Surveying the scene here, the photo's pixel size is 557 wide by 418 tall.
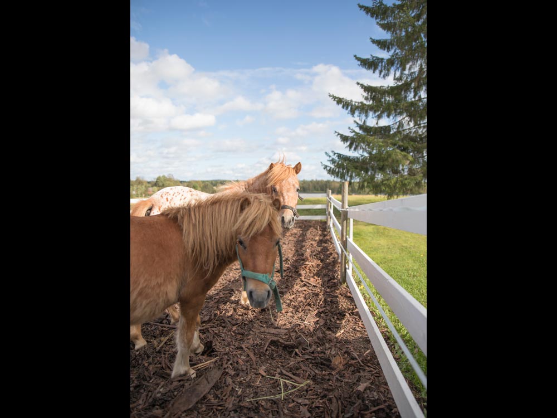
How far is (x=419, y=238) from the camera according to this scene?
9.20 meters

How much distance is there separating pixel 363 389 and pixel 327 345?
26.6 inches

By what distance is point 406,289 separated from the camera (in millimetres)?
4309

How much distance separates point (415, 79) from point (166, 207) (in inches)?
463

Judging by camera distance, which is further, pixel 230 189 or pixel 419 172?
pixel 419 172

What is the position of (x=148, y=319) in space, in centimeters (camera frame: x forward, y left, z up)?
(204, 101, -86)

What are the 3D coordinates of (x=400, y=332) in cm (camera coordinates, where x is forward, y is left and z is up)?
(312, -145, -147)

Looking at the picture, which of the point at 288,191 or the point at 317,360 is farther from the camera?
the point at 288,191

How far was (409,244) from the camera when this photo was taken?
8.32m

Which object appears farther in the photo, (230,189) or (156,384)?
(230,189)

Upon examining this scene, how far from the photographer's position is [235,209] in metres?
2.25

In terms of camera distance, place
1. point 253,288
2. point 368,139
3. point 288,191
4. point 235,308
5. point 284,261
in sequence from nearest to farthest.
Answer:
1. point 253,288
2. point 235,308
3. point 288,191
4. point 284,261
5. point 368,139

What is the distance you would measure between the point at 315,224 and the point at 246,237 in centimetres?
975

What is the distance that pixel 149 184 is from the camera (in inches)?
203

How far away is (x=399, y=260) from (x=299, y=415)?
529cm

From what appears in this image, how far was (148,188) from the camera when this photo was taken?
5340mm

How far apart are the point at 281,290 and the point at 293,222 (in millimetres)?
1162

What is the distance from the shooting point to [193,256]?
2.20 m

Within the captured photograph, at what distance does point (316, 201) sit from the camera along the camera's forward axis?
1631 cm

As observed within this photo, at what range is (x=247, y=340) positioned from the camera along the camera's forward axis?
2906mm

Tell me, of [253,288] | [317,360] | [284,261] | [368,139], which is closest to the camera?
[253,288]

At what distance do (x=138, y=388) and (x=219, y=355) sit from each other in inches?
29.0

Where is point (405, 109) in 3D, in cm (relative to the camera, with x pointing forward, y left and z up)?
(1122, -542, 425)
